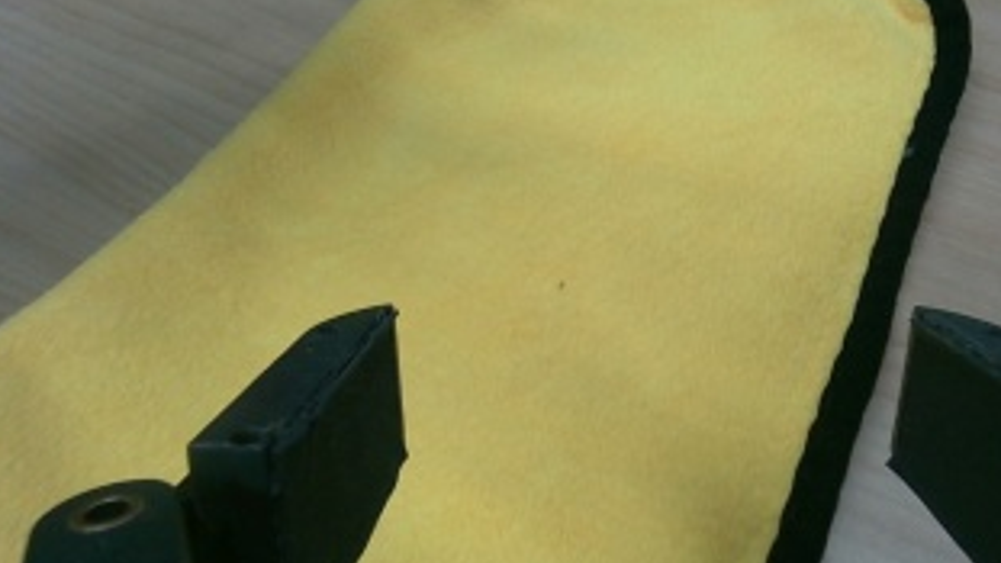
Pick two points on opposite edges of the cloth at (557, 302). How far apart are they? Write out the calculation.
Real size: about 23.4 cm
Edges: (40, 302), (893, 302)
Size in the image = 893 - 40 = 853 px
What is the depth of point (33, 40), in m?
0.302
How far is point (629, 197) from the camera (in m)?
0.201
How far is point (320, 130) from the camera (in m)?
0.230
